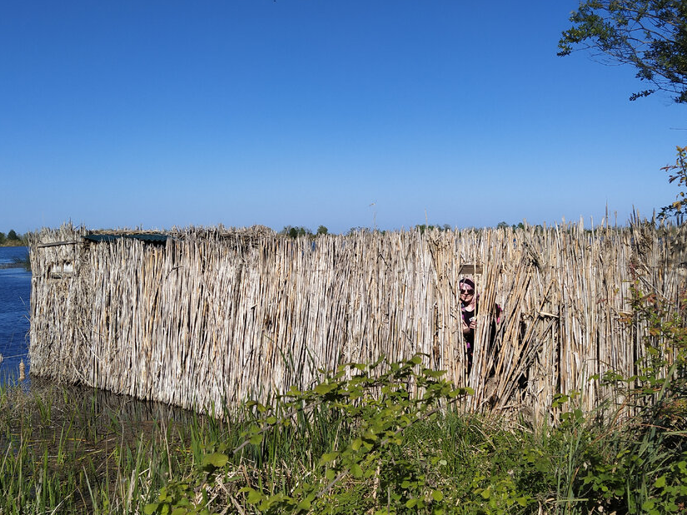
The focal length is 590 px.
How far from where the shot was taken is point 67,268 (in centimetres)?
723

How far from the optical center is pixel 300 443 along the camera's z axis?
3.53 meters

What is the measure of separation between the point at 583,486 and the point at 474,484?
0.73 m

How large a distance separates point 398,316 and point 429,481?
1.56 m

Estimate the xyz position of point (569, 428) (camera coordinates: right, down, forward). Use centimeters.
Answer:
(118, 89, 310)

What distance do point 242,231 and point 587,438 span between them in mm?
5466

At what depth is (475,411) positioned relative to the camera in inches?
157

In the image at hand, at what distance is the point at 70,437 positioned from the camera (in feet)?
15.9

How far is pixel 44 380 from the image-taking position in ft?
24.3

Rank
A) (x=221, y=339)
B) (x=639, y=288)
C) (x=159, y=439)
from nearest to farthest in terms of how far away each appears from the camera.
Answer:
1. (x=639, y=288)
2. (x=159, y=439)
3. (x=221, y=339)

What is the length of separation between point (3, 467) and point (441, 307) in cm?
276

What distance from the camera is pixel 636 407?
2.94 metres

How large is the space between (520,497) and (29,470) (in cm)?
312

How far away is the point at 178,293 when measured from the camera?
5970 mm

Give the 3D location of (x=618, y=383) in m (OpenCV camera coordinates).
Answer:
(1.64, 0.75, 3.54)

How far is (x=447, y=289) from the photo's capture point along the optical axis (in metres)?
4.19

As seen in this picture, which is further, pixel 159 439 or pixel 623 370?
pixel 159 439

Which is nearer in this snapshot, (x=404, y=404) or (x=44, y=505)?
(x=404, y=404)

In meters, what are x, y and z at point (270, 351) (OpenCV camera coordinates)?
(-0.65, 0.83, 5.28)

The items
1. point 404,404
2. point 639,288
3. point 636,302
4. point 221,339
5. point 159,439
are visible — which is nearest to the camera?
point 404,404

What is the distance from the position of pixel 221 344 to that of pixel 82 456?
5.07ft

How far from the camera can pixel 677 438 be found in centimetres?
306

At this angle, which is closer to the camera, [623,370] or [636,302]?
[636,302]
